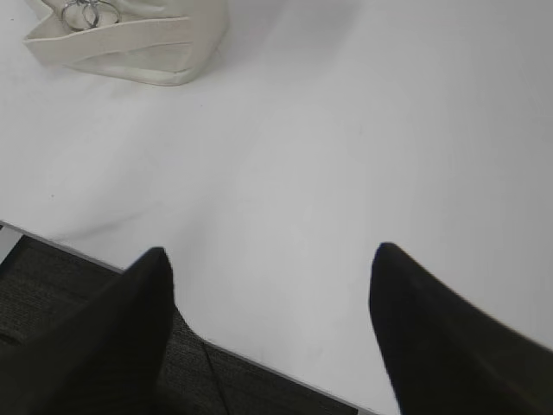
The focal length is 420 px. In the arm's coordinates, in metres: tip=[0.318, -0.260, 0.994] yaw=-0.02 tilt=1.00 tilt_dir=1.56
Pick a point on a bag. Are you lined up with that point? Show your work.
Bag: pixel (164, 41)
Where the gripper would land if lowered straight down: (272, 390)
Gap right in the picture ≈ -0.096 m
Gap up in the picture ≈ 0.285 m
Picture right, in the arm's axes = (cos(yaw), sin(yaw)) = (cos(-0.02), sin(-0.02)) = (1.000, -0.020)
Picture up, in the arm's axes = (-sin(yaw), cos(yaw)) = (0.020, 1.000)
Move = gap right × picture right + gap up × picture up = -0.096 × (1.000, -0.020) + 0.285 × (0.020, 1.000) = (-0.090, 0.287) m
Goal = tip + move = (0.318, -0.260) + (-0.090, 0.287) = (0.228, 0.027) m
Distance to move = √((-0.090)² + 0.287²) = 0.301 m
Lined up (within 0.02 m)? 0.301 ≥ 0.02, so no
